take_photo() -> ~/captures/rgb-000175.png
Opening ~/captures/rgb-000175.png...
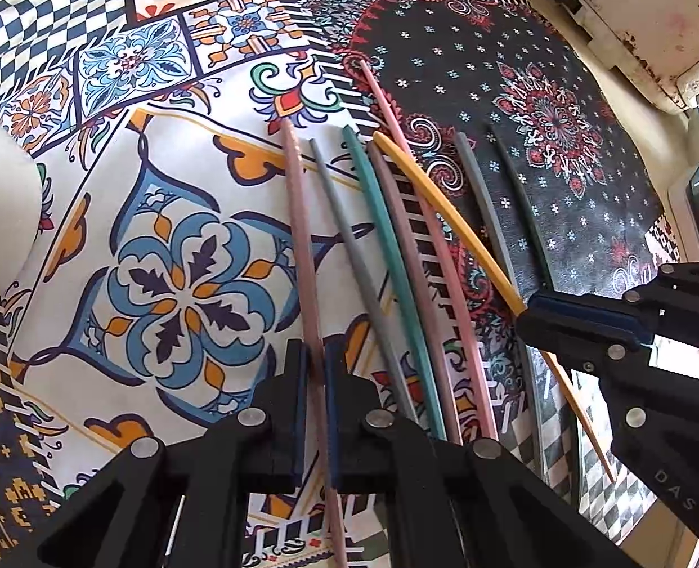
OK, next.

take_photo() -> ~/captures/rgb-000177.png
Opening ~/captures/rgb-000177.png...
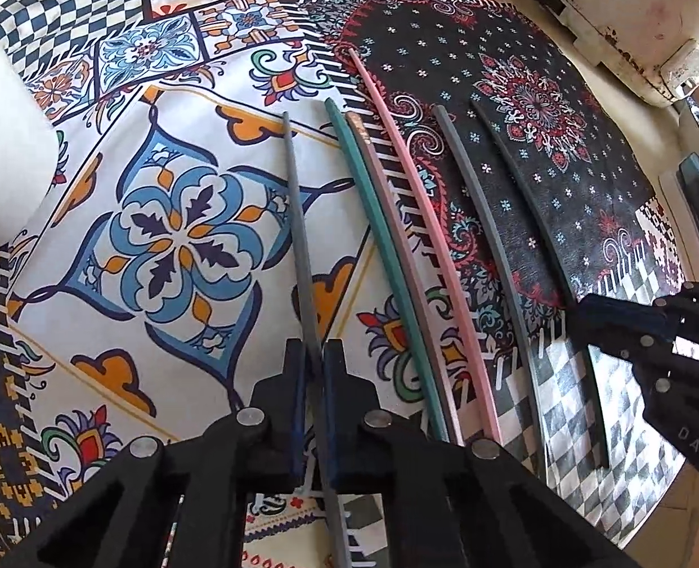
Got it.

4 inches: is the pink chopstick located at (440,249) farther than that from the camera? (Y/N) Y
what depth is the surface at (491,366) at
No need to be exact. approx. 6 inches
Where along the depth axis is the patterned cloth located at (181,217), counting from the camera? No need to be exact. approx. 5 inches
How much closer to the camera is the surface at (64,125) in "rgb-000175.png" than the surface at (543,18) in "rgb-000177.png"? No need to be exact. 5 inches
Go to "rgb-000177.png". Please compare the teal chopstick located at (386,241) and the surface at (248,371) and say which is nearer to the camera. the surface at (248,371)
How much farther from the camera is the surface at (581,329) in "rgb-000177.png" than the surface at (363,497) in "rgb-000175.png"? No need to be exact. 1 inch
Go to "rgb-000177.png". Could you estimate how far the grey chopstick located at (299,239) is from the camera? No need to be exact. approx. 5 inches
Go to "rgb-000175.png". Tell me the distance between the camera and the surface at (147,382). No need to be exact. approx. 4 inches
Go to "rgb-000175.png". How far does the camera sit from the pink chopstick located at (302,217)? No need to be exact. approx. 5 inches
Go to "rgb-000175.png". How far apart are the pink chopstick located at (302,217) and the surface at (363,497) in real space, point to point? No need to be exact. approx. 5 inches
